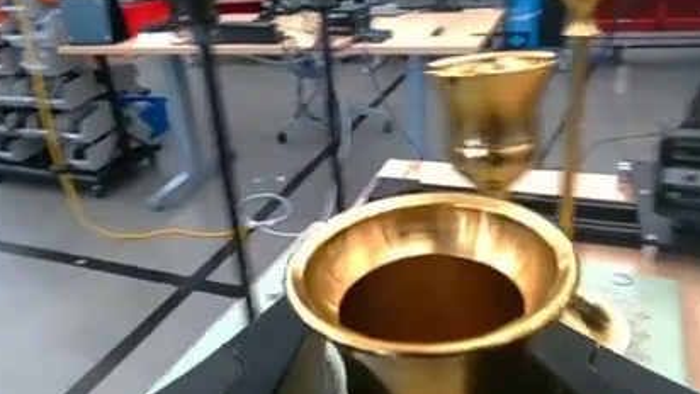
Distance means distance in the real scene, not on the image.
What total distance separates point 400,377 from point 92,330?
208.7 cm

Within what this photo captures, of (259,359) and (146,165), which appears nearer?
(259,359)

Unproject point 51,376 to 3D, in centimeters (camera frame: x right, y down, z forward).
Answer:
(-94.2, 56.7, 170.6)

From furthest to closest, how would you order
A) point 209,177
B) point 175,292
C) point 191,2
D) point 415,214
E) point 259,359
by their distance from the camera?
point 209,177
point 175,292
point 191,2
point 415,214
point 259,359

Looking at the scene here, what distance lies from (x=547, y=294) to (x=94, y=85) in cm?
305.1

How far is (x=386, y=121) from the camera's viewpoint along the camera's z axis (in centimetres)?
343.4

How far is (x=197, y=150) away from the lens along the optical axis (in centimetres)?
290.8

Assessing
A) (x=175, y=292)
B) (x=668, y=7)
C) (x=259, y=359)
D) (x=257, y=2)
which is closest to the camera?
(x=259, y=359)

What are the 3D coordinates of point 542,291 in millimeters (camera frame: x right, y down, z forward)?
(27, 13, 76)

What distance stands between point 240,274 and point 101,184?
113.55 inches

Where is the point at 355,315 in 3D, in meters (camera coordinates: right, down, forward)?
(0.001, 0.019, 0.089)

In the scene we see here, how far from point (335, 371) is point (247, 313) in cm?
5.6

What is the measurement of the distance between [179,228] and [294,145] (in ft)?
3.327

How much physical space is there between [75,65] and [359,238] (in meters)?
2.958

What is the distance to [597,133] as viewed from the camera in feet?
9.999

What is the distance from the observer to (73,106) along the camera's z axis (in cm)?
267.7

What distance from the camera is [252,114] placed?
3786mm

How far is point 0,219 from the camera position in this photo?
8.862ft

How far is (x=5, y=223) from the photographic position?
266.0cm

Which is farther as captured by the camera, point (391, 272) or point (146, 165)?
point (146, 165)

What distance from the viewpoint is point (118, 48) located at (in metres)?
2.278

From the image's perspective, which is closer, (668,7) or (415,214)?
(415,214)

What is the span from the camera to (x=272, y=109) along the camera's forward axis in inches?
151.90
